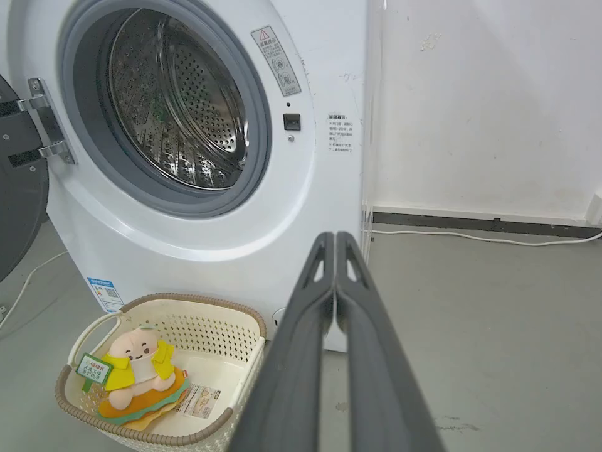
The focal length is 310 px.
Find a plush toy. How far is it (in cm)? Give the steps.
Pixel: (146, 387)
Opposite edges: (129, 331), (146, 417)
Size in pixels = √((146 − 129)² + (417 − 331)²) = 88 px
Real size ≈ 14.5 cm
Distance from the camera = focal length × real size ÷ size in pixels = 310 × 14.5 ÷ 88 = 51.1 cm
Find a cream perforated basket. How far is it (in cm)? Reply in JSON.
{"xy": [213, 328], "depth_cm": 60.7}
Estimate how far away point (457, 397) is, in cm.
56.2
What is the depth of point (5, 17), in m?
0.388
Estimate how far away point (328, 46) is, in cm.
33.2
